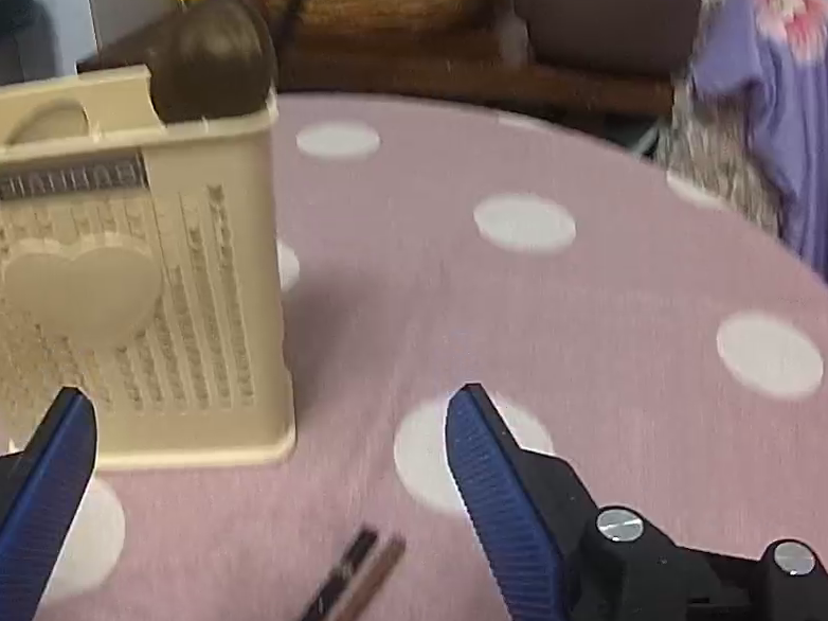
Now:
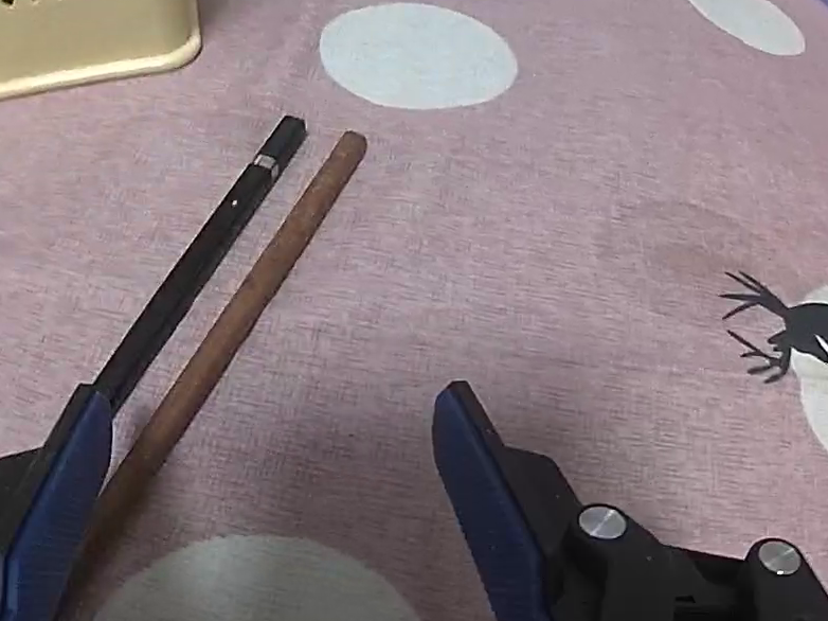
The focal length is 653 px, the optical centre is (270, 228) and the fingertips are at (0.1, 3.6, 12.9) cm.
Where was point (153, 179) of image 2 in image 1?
[256, 571]
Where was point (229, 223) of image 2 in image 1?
[315, 620]
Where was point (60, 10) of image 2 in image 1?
[184, 416]
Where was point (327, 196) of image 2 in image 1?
[392, 587]
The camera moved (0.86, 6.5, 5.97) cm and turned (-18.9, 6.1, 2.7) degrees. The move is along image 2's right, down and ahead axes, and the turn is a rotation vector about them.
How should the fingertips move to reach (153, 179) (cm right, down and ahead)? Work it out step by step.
In image 1: (256, 571)
Lens distortion: too large to triangulate
Estimated depth ≈ 18.8 cm
Right of the camera = (x − centre x) × depth ÷ focal length = (153 − 270) × 18.8 ÷ 653 = -3.4 cm
Down from the camera = (y − centre y) × depth ÷ focal length = (179 − 228) × 18.8 ÷ 653 = -1.4 cm
Offset = (right, down, depth) − fingertips = (-3.4, -1.4, 18.8) − (0.1, 3.6, 12.9) = (-3.5, -5.0, 5.9) cm
Between the fingers? no
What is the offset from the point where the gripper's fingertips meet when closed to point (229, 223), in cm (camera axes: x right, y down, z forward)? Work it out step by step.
In image 1: (315, 620)
Lens distortion: too large to triangulate
Estimated depth ≈ 17.0 cm
Right of the camera = (x − centre x) × depth ÷ focal length = (229 − 270) × 17.0 ÷ 653 = -1.1 cm
Down from the camera = (y − centre y) × depth ÷ focal length = (223 − 228) × 17.0 ÷ 653 = -0.1 cm
Offset = (right, down, depth) − fingertips = (-1.1, -0.1, 17.0) − (0.1, 3.6, 12.9) = (-1.2, -3.7, 4.1) cm
Between the fingers? no
